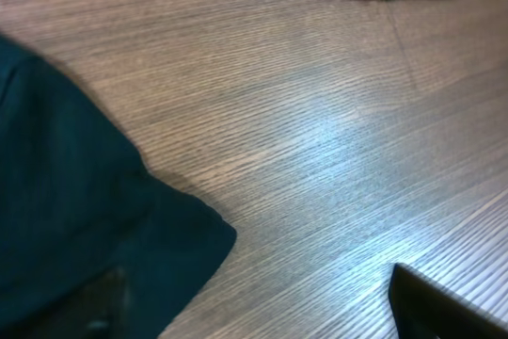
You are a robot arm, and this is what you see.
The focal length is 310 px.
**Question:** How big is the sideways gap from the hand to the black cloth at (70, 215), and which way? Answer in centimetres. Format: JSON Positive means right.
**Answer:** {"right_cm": -10.2}

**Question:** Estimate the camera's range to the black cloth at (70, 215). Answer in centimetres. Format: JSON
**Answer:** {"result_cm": 16.3}

